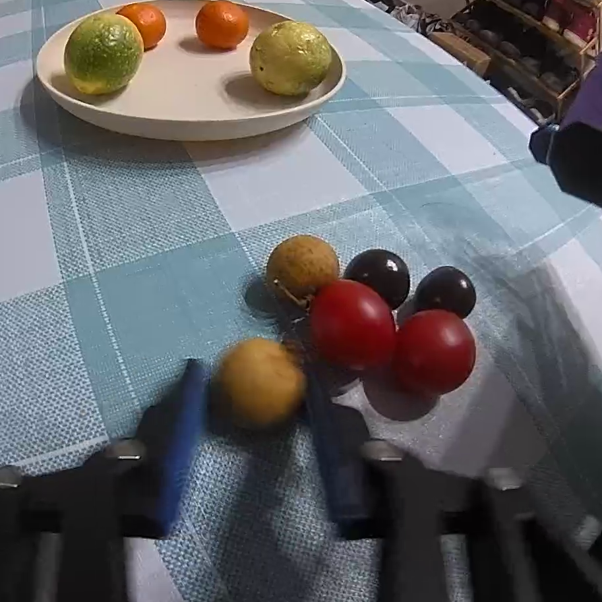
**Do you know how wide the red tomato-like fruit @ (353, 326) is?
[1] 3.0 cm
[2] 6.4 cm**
1

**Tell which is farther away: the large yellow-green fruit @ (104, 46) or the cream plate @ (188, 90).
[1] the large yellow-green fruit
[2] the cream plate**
2

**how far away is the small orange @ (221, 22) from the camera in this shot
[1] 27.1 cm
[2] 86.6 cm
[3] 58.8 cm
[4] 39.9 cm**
1

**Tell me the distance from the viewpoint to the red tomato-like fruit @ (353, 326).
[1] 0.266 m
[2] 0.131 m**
2

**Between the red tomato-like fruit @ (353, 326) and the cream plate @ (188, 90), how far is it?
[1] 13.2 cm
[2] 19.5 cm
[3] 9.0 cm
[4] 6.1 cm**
2

